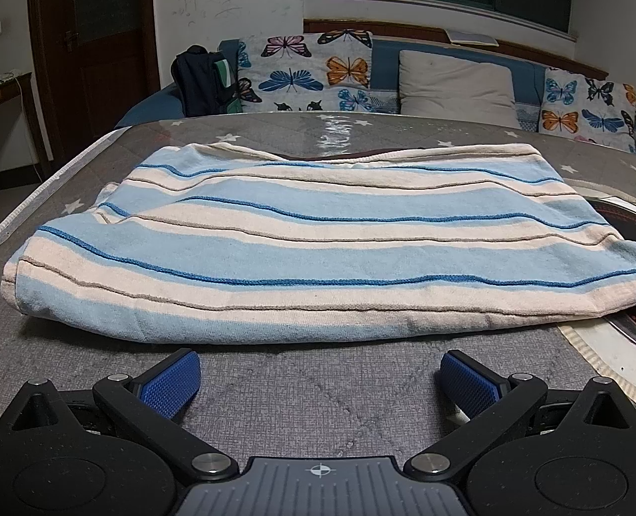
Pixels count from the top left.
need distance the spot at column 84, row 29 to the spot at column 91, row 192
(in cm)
225.9 cm or so.
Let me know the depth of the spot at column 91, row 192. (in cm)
It's roughly 30.3 cm from the lens.
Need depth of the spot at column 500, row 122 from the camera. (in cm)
About 148.0 cm from the camera.
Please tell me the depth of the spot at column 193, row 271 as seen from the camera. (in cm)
Estimated at 18.2 cm.
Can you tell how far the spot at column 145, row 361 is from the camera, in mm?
Depth: 155 mm.
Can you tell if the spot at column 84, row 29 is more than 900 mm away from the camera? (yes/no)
yes
